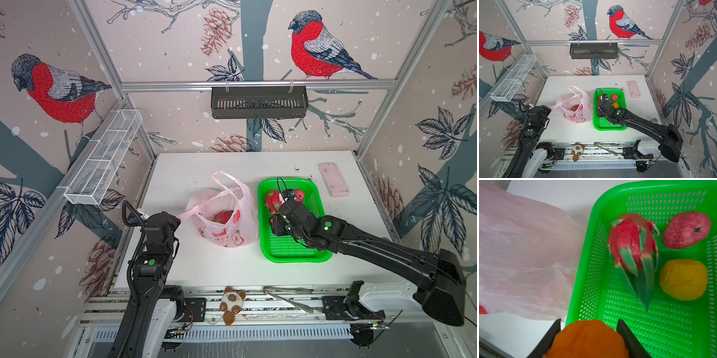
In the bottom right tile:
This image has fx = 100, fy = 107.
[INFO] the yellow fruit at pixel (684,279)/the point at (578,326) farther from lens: The yellow fruit at pixel (684,279)
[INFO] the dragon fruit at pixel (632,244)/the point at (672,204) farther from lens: The point at (672,204)
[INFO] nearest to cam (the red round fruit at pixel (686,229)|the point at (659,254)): The red round fruit at pixel (686,229)
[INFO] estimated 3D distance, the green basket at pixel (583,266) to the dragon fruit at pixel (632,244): 9.6 cm
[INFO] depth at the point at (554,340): 6.7 cm
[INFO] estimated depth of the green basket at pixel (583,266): 18.8 cm
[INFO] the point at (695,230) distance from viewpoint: 18.6 cm
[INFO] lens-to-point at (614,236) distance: 20.9 cm
